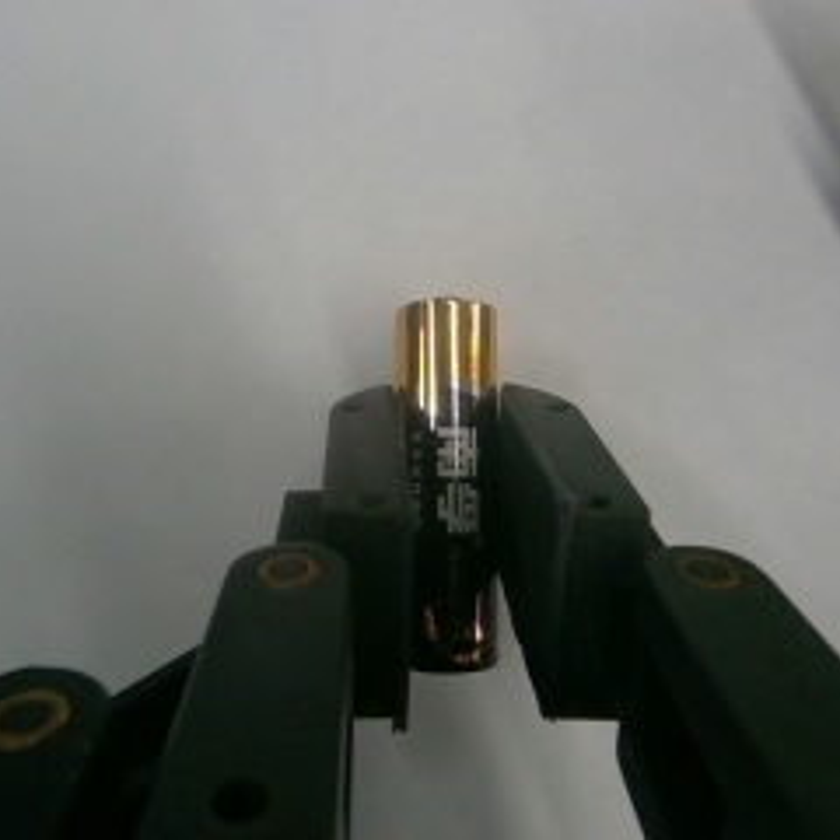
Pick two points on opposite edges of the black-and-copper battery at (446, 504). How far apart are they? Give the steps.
Real size ≈ 4.5 cm
Endpoints: (446, 299), (446, 670)
Apparent size = 670 - 299 = 371 px
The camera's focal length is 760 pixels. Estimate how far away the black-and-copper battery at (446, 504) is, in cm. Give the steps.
Depth = focal length * real size / apparent size = 760 * 4.5 / 371 = 9.2 cm
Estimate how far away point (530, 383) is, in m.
0.131
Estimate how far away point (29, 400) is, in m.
0.134
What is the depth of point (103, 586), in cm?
12.8
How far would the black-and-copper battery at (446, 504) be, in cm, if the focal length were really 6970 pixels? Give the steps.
Depth = focal length * real size / apparent size = 6970 * 4.5 / 371 = 84.5 cm
